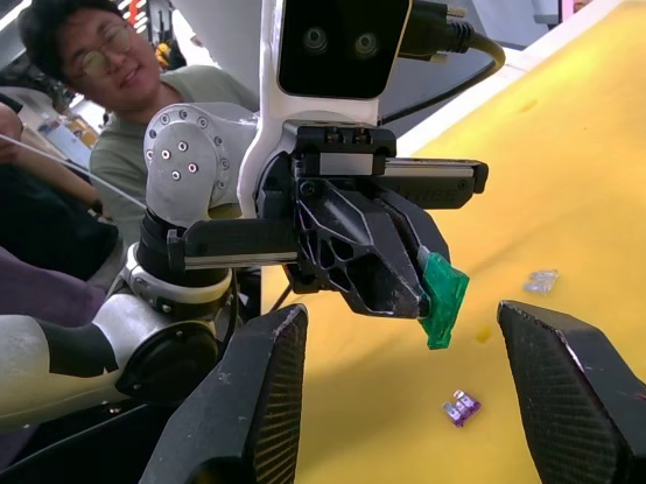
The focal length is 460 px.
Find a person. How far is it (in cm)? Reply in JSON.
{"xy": [71, 70], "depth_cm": 83.8}
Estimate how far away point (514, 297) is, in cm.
31.9
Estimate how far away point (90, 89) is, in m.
0.858
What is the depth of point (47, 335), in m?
0.266
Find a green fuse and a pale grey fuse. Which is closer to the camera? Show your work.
Green fuse: at (443, 301), depth ≈ 10.0 cm
Pale grey fuse: at (541, 282), depth ≈ 31.6 cm
Comparison: 10.0 < 31.6
Answer: green fuse
